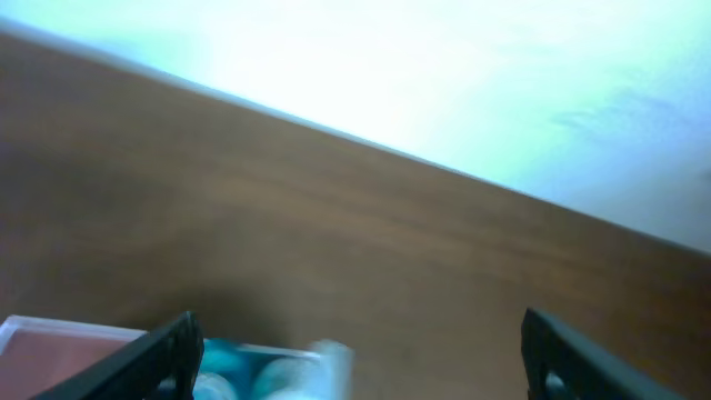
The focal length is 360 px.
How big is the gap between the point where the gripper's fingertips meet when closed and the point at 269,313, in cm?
26.9

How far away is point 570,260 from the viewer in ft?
1.61

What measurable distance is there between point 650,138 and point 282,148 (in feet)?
1.46

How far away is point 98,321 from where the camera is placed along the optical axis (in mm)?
299

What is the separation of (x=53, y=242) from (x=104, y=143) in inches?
4.69

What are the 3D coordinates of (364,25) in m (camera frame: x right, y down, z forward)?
(0.013, -0.176, 0.363)

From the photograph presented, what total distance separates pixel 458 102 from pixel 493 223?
6.81 inches

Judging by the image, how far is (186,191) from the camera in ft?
1.26

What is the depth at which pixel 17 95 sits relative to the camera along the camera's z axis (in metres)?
0.39

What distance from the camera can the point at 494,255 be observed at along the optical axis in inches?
18.04

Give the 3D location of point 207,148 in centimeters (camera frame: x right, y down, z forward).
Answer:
(-17.0, -5.9, 42.2)

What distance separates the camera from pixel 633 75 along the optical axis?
0.37 meters

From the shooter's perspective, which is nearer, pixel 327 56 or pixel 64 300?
pixel 64 300

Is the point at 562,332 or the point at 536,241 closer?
the point at 562,332

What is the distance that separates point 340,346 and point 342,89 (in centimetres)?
28.5

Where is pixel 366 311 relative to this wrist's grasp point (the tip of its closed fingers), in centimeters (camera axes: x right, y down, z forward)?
(1.4, 8.1, 27.5)

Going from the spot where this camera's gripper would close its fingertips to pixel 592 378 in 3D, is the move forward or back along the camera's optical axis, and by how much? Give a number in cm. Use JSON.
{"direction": "back", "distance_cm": 3.2}

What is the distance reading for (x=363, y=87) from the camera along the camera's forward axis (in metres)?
0.42

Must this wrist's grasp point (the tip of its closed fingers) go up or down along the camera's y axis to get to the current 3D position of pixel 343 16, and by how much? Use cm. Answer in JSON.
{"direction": "up", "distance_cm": 21.7}

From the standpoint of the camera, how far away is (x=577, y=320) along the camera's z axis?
0.44 m

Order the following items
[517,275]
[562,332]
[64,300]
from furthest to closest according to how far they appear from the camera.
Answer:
[517,275] → [64,300] → [562,332]

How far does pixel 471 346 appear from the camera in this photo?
382mm

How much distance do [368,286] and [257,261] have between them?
0.12 m

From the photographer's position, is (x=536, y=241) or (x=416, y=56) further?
(x=536, y=241)

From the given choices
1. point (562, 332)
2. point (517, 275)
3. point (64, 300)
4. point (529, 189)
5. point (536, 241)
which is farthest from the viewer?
point (529, 189)

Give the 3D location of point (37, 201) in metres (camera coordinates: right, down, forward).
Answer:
(-0.297, 0.003, 0.336)

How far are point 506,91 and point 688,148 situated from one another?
0.24 m
